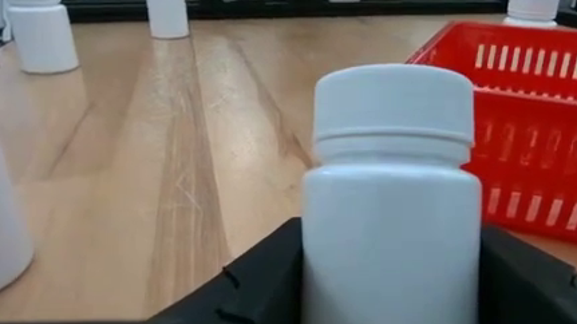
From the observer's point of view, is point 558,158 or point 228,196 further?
point 228,196

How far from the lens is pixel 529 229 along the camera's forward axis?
15.7 cm

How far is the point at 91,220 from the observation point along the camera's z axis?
0.586 feet

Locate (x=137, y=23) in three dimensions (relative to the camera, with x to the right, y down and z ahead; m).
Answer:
(-0.203, -0.189, 0.615)

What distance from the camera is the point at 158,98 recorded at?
317mm

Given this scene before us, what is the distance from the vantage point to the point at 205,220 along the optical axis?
175mm

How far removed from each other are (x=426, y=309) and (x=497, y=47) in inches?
8.92

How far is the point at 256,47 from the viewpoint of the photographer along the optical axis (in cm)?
47.1

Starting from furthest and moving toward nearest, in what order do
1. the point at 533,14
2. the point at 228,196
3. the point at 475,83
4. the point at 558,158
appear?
the point at 533,14
the point at 475,83
the point at 228,196
the point at 558,158

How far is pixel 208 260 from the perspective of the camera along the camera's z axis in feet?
0.501

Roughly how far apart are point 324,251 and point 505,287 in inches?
1.33

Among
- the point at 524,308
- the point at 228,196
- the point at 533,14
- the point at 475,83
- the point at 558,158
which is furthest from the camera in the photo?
the point at 533,14

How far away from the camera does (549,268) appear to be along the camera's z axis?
0.070 meters

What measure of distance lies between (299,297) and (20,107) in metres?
0.285

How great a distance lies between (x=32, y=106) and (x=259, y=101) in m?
0.148

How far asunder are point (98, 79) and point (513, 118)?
0.322 meters

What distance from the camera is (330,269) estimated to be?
8.2 cm

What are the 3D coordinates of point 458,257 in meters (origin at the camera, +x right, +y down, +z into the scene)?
(0.032, 0.018, 0.079)

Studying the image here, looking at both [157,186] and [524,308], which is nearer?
[524,308]

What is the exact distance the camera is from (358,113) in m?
0.083

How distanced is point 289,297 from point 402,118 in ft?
0.129

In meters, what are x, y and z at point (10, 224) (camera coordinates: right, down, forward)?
(-0.087, 0.020, 0.147)

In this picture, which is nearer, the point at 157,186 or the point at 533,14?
the point at 157,186
